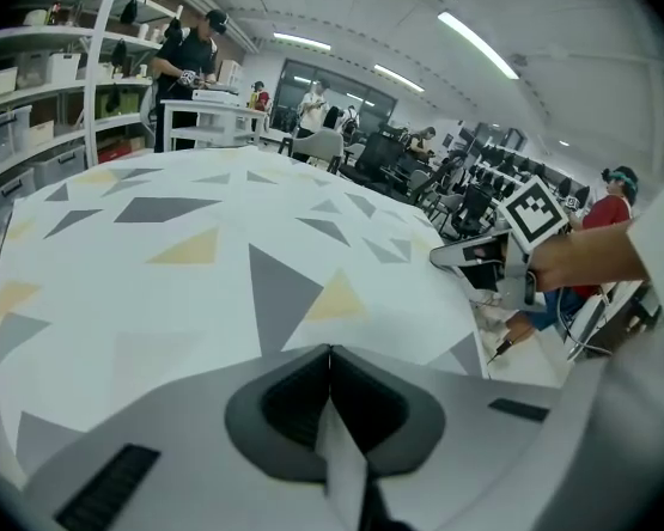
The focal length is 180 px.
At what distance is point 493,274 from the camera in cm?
21.4

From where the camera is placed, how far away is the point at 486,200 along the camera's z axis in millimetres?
2153

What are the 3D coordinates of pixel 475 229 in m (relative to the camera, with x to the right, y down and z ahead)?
(2.270, -0.560, 2.395)

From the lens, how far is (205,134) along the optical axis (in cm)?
92.4

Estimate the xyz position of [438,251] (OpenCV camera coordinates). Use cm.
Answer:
(17.1, -2.1, 26.6)

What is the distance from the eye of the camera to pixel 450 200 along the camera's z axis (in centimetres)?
258.8

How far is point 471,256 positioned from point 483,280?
0.057 metres

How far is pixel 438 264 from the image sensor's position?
0.273 metres

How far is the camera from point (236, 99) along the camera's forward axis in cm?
101.3

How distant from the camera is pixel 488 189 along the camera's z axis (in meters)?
2.083

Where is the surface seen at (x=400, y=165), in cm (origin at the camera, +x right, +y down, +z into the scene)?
(97.3, -141.2, 227.2)

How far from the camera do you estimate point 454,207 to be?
267.7 cm

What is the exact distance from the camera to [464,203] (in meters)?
2.425
